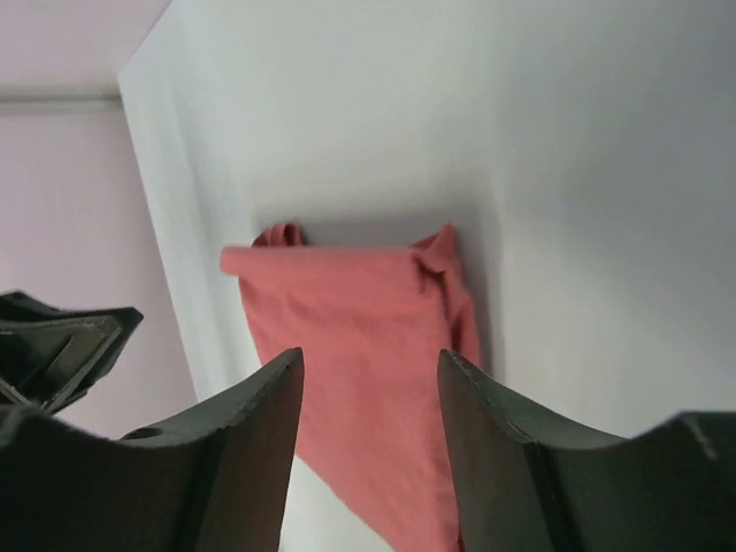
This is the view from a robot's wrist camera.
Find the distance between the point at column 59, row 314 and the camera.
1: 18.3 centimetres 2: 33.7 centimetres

2

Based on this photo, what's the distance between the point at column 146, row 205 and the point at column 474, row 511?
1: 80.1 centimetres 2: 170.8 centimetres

1

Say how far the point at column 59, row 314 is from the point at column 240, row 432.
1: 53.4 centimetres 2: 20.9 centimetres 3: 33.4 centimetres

3

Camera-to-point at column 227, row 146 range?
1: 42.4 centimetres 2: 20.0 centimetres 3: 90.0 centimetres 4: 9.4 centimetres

1

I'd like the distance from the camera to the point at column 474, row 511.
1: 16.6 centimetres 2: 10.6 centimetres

2

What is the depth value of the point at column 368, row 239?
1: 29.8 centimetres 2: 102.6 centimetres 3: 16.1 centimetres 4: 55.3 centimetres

1

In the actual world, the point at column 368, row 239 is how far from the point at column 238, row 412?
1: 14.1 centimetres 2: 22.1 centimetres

2

